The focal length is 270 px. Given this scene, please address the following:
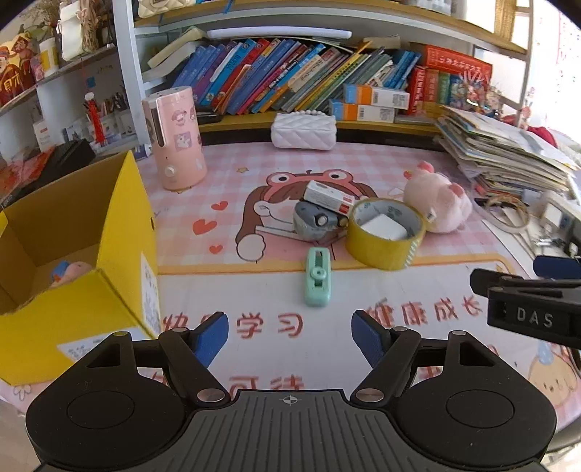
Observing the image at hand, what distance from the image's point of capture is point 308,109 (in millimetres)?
568

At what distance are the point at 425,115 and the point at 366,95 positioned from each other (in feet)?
0.638

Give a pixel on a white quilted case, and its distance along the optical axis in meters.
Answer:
(303, 130), 0.461 meters

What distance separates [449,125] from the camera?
45.1cm

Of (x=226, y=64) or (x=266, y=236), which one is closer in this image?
(x=266, y=236)

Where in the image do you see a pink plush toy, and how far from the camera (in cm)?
(437,198), 26.9 cm

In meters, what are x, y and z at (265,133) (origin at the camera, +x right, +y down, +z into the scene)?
(-0.059, -0.258, 0.557)

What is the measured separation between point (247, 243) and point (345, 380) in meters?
0.189

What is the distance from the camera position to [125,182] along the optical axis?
0.753ft

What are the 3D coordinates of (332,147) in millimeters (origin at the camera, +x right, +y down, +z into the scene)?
(77, -197, 486)

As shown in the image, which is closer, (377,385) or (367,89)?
(377,385)

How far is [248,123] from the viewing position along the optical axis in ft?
1.769

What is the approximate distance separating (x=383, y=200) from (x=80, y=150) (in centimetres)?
75.4

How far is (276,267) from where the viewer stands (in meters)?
0.289

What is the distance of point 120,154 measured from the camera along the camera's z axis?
26.5 cm

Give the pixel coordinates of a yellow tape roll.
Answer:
(384, 234)

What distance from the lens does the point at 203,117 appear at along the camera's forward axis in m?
0.543

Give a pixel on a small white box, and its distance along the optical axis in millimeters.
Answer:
(328, 198), 283 millimeters

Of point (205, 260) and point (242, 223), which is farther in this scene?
point (242, 223)

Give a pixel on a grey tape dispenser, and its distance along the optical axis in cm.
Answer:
[312, 220], 27.7 cm

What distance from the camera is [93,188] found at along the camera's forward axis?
272mm

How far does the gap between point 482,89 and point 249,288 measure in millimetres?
690

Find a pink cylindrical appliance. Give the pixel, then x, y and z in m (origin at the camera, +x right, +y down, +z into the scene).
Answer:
(174, 140), at (-0.176, -0.165, 0.353)
